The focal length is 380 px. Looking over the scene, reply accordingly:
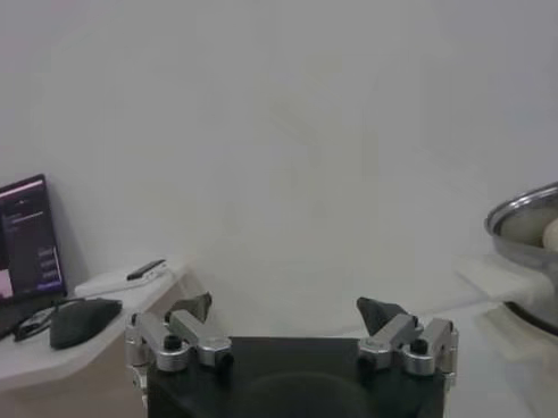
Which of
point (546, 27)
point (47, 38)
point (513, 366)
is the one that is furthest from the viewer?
point (47, 38)

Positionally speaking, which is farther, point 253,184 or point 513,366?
point 253,184

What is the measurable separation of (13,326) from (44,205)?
0.808 feet

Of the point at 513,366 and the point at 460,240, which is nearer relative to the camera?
the point at 513,366

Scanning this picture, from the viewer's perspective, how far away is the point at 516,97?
1.983ft

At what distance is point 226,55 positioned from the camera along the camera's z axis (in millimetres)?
662

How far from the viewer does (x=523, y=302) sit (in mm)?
308

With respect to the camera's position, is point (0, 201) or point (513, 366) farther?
point (0, 201)

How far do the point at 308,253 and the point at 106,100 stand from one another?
1.580 feet

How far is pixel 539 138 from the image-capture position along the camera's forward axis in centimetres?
60.7

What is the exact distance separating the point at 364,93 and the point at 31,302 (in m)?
0.735

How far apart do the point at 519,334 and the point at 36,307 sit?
28.72 inches

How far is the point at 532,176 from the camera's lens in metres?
0.615

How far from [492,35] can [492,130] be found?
14.8 cm

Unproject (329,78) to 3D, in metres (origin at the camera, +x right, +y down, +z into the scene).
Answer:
(0.085, -0.223, 0.643)

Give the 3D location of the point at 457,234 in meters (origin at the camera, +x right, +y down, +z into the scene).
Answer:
(0.306, 0.044, 0.645)

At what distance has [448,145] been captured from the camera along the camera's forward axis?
0.628 meters

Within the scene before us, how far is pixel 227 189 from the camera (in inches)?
27.23

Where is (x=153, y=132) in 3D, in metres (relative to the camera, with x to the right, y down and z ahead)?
(-0.236, -0.144, 0.699)

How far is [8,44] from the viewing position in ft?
2.368

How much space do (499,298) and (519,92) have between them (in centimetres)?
44.6

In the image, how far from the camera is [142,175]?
2.339ft

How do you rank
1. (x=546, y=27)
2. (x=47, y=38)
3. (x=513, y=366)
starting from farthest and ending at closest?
1. (x=47, y=38)
2. (x=546, y=27)
3. (x=513, y=366)
